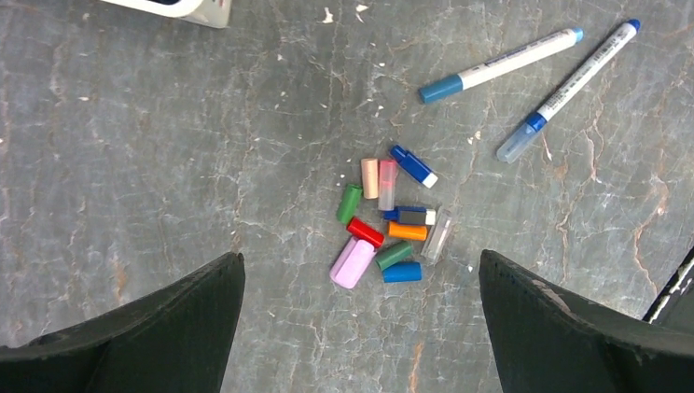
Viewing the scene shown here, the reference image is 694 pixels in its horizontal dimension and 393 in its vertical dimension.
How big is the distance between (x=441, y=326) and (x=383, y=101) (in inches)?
7.75

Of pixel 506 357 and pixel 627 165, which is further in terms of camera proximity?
pixel 627 165

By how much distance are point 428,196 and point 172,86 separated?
0.216m

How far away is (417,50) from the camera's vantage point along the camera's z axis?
0.301m

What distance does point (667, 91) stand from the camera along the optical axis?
0.297 meters

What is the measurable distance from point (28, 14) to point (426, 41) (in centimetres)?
29.4

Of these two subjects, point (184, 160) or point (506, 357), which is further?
point (184, 160)

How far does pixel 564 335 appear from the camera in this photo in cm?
8.1

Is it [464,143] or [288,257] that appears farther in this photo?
[288,257]

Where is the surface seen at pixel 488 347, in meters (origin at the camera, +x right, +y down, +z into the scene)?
(0.126, 0.134, 0.348)

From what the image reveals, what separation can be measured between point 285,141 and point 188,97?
0.080m

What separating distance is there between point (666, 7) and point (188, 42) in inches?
13.87

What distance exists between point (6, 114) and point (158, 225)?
141 millimetres

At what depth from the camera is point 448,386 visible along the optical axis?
1.172 ft

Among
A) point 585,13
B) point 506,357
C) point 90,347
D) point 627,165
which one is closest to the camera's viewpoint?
point 90,347

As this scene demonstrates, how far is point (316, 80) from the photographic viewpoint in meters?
0.309

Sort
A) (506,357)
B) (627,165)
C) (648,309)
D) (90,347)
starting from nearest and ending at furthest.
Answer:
(90,347) < (506,357) < (627,165) < (648,309)

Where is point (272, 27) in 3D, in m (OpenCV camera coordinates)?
(-0.054, -0.124, 0.303)

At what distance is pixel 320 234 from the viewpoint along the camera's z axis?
1.094 feet

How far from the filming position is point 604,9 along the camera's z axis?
0.945 feet

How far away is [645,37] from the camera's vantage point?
290 mm

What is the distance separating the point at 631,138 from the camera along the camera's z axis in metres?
0.305

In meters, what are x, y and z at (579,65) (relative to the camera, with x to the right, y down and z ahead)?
(0.176, -0.099, 0.297)
